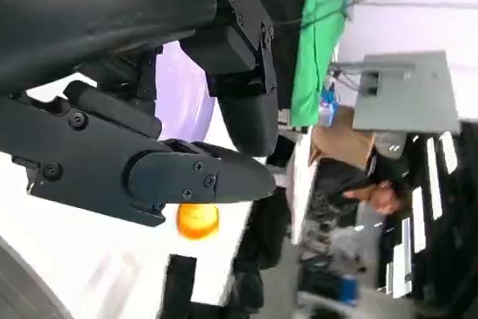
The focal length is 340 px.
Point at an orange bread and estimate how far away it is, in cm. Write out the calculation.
Pixel: (197, 221)
Endpoints: (177, 221), (219, 221)
Apparent span = 219 - 177 = 42 px
Physical span ~ 6.1 cm
Depth = focal length * physical span / apparent span = 340 * 6.1 / 42 = 49.4 cm
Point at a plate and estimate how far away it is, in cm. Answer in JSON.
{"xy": [187, 88], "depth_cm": 45.5}
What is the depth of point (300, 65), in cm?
91.1
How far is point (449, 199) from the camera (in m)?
4.360
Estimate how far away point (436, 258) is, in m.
4.411
